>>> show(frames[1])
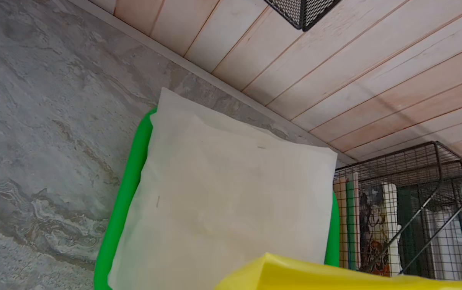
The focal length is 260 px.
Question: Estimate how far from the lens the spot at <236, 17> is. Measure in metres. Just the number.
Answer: 0.443

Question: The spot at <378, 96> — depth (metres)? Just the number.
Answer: 0.542

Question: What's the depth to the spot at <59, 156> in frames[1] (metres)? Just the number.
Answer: 0.336

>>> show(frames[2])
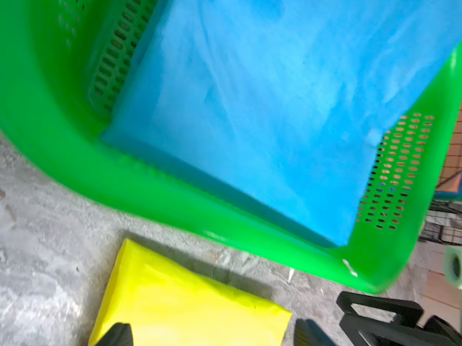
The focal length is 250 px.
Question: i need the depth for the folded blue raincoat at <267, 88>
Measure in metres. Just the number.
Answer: 0.164

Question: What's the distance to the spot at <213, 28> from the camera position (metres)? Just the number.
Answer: 0.143

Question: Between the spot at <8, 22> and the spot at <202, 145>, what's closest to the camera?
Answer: spot at <8, 22>

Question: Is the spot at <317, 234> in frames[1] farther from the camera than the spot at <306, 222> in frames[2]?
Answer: yes

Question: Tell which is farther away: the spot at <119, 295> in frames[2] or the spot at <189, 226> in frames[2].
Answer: spot at <119, 295> in frames[2]

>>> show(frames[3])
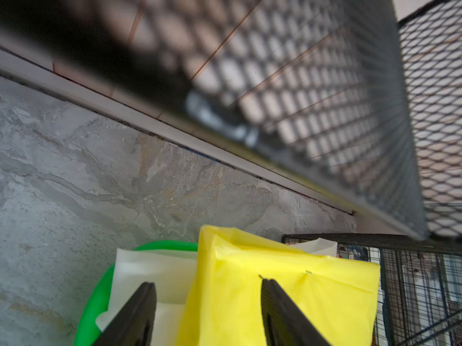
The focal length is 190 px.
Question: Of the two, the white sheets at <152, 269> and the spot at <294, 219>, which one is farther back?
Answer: spot at <294, 219>

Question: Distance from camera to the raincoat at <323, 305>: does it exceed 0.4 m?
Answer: no

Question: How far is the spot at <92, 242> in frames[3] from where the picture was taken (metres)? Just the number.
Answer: 0.209

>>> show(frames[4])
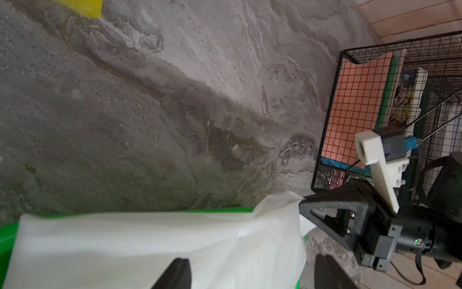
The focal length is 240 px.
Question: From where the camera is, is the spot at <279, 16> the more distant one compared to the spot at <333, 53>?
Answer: no

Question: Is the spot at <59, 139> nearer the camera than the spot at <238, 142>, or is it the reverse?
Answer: spot at <59, 139>

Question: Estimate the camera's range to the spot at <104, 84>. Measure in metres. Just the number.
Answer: 0.275

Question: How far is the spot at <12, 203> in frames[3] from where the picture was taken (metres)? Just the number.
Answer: 0.170

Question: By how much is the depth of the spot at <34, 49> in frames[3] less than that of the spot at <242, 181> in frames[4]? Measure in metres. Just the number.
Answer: 0.213

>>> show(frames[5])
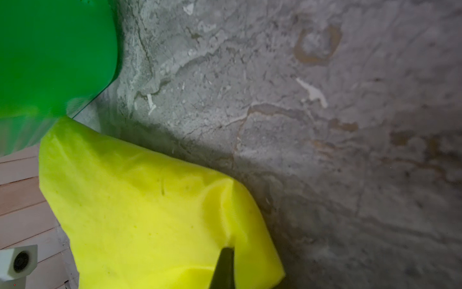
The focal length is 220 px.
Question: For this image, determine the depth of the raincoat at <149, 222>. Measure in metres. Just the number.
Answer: 0.121

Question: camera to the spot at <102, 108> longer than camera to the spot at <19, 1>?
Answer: yes

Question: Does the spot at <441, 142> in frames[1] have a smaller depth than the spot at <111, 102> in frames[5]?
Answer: no

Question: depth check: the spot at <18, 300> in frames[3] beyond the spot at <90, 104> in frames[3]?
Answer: no

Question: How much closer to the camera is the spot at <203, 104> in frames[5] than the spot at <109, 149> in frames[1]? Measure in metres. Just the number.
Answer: 0.267

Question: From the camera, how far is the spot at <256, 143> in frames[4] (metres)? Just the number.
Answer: 0.401

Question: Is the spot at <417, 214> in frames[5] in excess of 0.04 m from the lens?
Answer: yes

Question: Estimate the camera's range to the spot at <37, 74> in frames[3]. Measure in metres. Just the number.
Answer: 0.200

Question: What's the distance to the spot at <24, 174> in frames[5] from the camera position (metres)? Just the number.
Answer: 0.583

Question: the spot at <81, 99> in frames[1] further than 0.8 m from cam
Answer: no

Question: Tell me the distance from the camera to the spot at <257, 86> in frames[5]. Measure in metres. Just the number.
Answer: 0.084

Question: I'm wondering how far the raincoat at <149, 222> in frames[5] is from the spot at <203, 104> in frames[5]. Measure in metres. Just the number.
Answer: 0.066

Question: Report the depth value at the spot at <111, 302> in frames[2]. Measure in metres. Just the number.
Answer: 0.162

